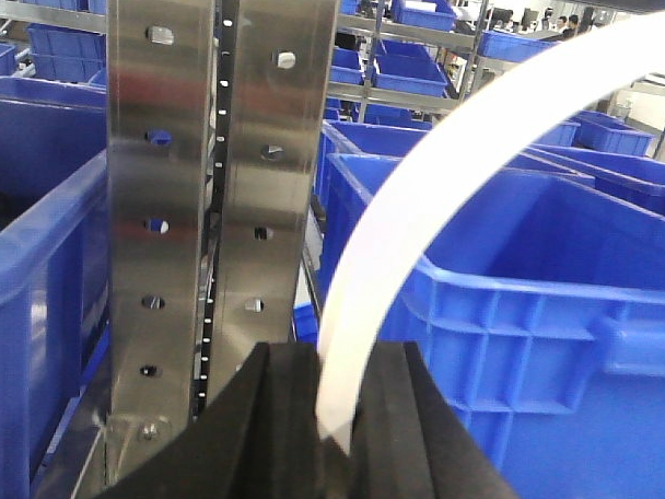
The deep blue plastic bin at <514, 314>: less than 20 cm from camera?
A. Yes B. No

B.

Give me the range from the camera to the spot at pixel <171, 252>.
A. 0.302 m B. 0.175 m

A.

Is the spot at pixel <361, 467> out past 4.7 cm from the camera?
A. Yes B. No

A.

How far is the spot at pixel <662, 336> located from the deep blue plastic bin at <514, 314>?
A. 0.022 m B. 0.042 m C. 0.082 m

C.

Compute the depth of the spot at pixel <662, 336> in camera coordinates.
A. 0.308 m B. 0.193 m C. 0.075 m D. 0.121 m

A.

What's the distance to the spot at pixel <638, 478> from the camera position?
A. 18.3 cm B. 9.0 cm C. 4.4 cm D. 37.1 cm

D.

